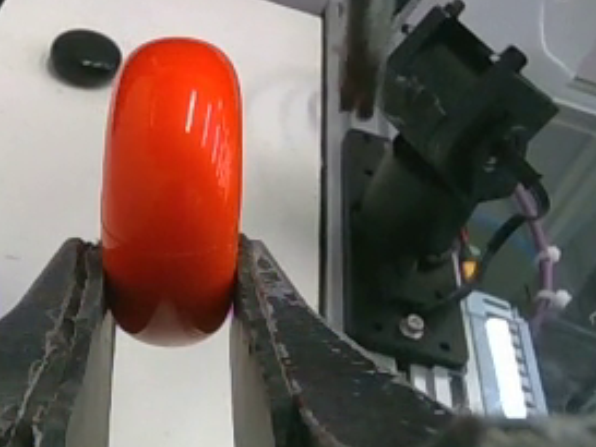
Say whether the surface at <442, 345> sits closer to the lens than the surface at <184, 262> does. No.
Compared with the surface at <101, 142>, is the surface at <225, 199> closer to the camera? Yes.
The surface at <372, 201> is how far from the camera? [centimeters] 53.1 cm from the camera.
